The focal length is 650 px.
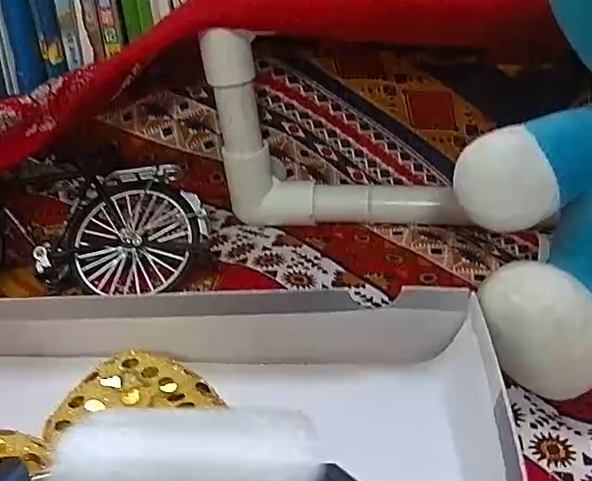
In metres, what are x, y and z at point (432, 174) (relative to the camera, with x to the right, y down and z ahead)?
(0.078, -0.038, 0.369)

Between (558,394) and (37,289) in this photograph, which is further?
(37,289)

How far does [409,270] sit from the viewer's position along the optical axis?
1.036ft

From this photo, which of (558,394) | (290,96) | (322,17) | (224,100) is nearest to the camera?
(558,394)

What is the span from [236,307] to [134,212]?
10.8 cm

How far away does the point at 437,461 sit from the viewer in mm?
211

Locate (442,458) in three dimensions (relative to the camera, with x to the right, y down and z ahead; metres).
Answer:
(0.051, 0.072, 0.212)

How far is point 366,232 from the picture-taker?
347mm

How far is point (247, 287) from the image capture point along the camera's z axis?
31.4 centimetres

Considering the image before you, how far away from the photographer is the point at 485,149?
0.236 metres

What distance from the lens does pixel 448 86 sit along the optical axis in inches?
13.76

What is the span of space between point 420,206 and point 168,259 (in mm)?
133

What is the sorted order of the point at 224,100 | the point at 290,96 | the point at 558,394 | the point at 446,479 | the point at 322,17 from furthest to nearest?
the point at 290,96 > the point at 224,100 > the point at 322,17 > the point at 558,394 > the point at 446,479

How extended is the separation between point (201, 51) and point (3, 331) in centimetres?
17.3

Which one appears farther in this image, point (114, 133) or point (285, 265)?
point (114, 133)

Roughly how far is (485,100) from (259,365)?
0.634 feet

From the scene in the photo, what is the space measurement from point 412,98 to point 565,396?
0.613ft

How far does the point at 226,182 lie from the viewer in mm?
362

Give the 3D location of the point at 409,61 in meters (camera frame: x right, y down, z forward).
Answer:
(0.063, -0.096, 0.347)

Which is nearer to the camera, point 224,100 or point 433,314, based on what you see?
point 433,314

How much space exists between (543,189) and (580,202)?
0.018 meters

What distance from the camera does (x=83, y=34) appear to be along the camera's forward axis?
335 millimetres

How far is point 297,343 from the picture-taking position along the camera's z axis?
0.828ft
